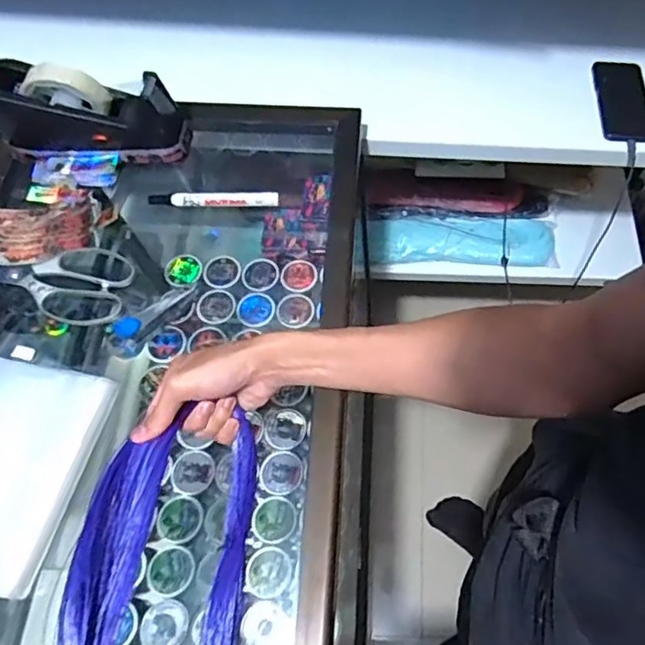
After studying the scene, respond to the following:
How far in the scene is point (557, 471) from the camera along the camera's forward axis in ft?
1.436

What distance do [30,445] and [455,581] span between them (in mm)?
1020

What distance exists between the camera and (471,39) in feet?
3.683

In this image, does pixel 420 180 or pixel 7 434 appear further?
pixel 420 180

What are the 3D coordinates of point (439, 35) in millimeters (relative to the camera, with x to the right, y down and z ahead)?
(249, -604, 1128)

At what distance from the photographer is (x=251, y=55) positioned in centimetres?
91.7

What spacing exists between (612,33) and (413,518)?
5.688 feet

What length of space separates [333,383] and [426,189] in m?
0.778

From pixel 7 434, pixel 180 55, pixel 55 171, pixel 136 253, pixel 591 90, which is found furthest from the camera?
pixel 136 253

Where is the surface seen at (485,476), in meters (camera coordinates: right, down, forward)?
(0.411, 0.377, 1.378)

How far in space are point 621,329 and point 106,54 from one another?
91.0 centimetres

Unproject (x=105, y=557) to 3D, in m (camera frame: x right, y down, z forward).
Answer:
(-0.165, 0.184, 0.496)

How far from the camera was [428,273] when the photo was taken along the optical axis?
3.808 ft

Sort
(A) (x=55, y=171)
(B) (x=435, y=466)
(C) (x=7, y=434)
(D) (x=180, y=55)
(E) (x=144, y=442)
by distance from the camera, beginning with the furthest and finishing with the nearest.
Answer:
(B) (x=435, y=466) → (D) (x=180, y=55) → (A) (x=55, y=171) → (C) (x=7, y=434) → (E) (x=144, y=442)

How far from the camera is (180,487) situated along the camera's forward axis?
0.775 meters

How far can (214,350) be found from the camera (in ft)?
1.613

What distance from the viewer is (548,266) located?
44.12 inches

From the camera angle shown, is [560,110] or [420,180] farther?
[420,180]

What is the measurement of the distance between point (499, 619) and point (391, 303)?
1.264m

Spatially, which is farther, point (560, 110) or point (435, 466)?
point (435, 466)

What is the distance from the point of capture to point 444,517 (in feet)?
4.461

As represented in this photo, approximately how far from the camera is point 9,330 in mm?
975

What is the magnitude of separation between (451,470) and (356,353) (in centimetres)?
103.5
